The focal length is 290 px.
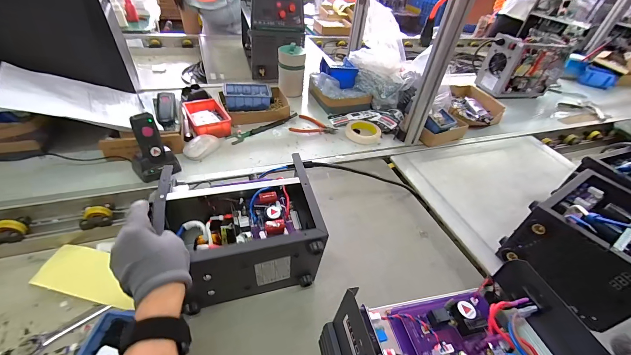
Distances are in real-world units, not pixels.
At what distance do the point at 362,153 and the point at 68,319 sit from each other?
0.713 m

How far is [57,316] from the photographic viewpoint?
19.38 inches

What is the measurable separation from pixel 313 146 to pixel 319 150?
0.082 feet

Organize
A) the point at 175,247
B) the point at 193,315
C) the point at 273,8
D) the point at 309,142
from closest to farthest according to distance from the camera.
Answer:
1. the point at 175,247
2. the point at 193,315
3. the point at 309,142
4. the point at 273,8

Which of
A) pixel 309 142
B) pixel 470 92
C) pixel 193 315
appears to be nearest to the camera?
pixel 193 315

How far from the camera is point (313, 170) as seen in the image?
74.4cm

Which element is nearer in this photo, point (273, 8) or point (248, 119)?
point (248, 119)

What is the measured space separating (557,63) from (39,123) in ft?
5.970

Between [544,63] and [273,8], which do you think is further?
[544,63]

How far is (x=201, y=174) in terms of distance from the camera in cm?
68.3

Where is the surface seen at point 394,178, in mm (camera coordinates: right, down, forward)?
(208, 3, 754)

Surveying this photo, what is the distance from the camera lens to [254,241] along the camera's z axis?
0.411 meters

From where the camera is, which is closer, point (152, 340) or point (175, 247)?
point (152, 340)

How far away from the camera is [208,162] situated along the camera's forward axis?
2.368ft

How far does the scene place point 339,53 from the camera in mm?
1613

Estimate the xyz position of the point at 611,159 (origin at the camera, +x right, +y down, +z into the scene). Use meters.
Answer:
(0.683, -0.042, 0.659)

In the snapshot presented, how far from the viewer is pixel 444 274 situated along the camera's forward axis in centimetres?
56.3

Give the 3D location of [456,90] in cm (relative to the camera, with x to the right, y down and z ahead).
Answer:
(61.2, -37.8, 123.5)

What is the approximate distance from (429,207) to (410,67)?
1.934 feet

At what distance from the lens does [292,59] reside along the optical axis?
97.1 centimetres

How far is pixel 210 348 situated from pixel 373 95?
2.804 feet

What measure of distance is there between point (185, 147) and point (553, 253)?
2.687 feet

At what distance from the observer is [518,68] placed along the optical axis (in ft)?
3.924
